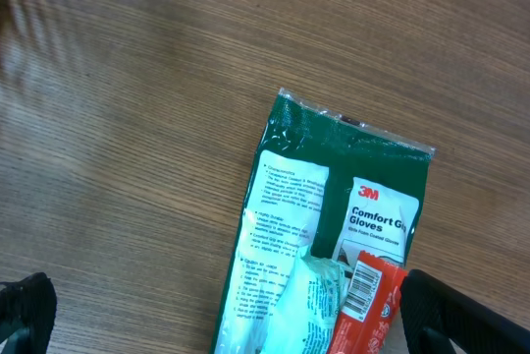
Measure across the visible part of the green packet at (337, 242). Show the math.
Real size ~ 12.8 cm
Opposite edges: (239, 218), (405, 259)
Size in pixels = sqrt((405 - 239)**2 + (259 - 218)**2) = 171 px
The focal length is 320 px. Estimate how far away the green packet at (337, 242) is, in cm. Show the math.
Depth = focal length * real size / size in pixels = 320 * 12.8 / 171 = 24.0 cm
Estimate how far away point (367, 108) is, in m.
0.258
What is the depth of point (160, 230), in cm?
22.4
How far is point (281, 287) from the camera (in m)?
0.221
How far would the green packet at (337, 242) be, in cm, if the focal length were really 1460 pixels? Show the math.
Depth = focal length * real size / size in pixels = 1460 * 12.8 / 171 = 109.3 cm
